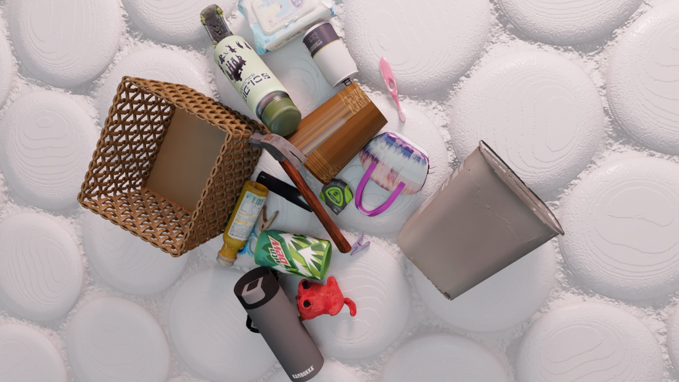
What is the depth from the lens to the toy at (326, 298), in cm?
102.1
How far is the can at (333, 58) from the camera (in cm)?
93.6
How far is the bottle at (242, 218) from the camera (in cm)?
101.4
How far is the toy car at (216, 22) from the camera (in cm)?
98.5
